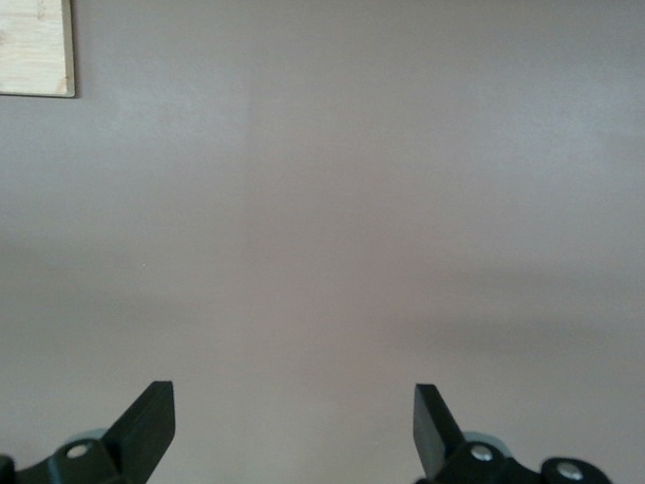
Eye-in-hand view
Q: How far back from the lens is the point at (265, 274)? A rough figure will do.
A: The point at (265, 274) sits about 56 centimetres away.
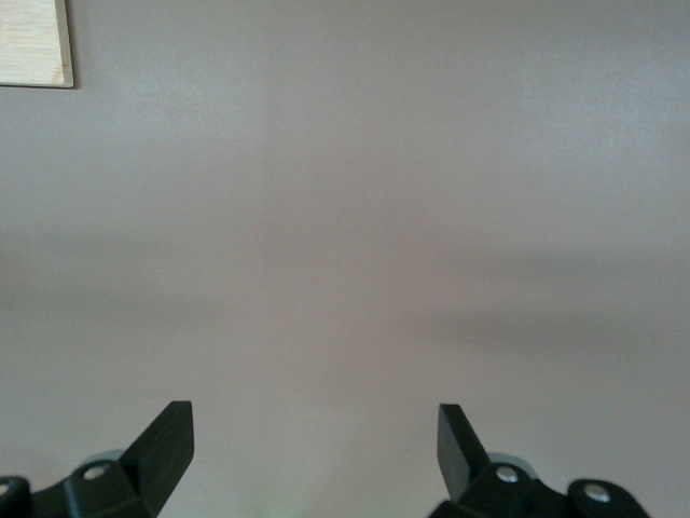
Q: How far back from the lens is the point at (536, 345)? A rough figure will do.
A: The point at (536, 345) sits about 54 centimetres away.
